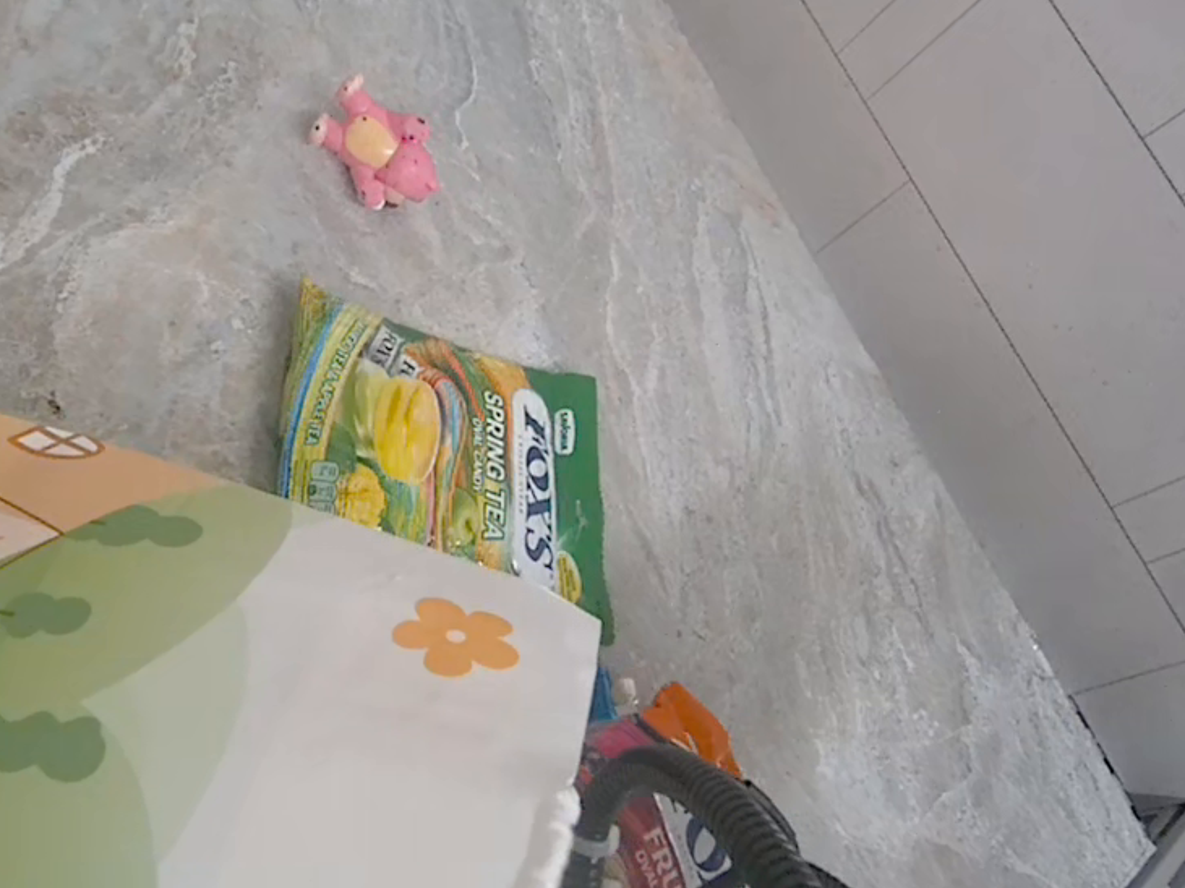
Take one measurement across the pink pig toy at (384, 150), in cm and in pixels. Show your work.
Physical size ≈ 6.4 cm
Endpoints: (339, 94), (423, 198)
Size in the image = √((423 - 339)² + (198 - 94)²) = 134 px
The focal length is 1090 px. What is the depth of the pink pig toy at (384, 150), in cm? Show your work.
Distance from the camera = focal length × physical size / size in the image = 1090 × 6.4 / 134 = 52.1 cm
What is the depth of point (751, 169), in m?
0.72
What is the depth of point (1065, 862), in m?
0.60
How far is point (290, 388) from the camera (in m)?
0.47
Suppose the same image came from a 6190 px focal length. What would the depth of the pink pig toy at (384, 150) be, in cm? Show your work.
Distance from the camera = focal length × physical size / size in the image = 6190 × 6.4 / 134 = 295.6 cm
